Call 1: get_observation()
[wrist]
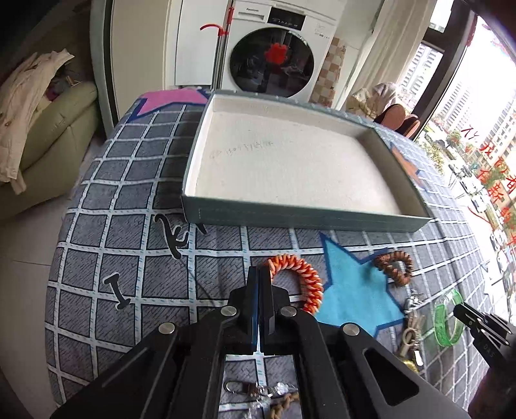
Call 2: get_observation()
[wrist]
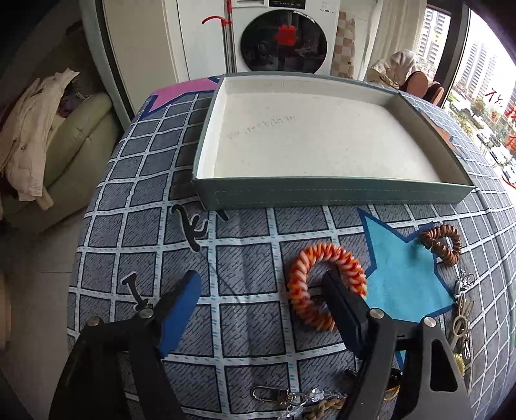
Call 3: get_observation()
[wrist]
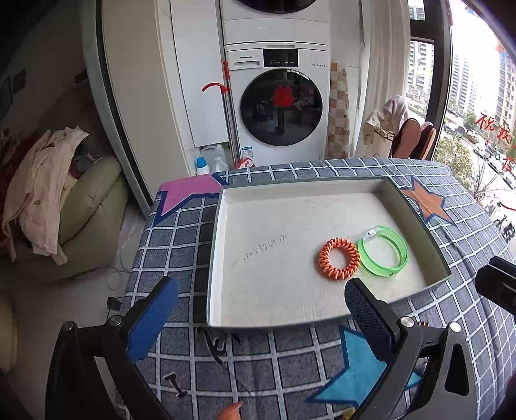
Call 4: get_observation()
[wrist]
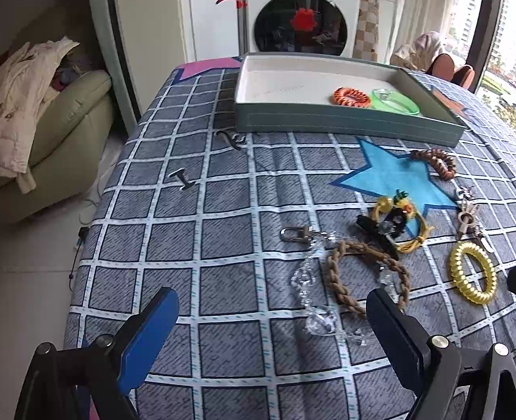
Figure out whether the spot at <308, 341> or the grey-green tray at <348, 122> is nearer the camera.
spot at <308, 341>
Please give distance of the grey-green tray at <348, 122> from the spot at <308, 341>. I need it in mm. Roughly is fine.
211
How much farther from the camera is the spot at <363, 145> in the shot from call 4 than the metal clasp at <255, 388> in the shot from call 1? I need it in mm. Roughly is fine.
135
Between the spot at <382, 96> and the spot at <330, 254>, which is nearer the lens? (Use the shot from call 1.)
spot at <330, 254>
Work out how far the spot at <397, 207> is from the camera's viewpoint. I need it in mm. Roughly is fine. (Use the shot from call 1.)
235
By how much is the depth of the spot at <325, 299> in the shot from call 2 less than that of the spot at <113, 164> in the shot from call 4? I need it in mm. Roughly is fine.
1009
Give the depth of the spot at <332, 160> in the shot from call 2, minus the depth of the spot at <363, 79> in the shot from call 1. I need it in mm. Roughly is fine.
-682
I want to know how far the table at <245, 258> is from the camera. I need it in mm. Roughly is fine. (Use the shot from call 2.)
128
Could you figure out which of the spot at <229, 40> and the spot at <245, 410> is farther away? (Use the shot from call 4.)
spot at <229, 40>
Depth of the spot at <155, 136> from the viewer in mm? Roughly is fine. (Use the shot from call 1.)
219
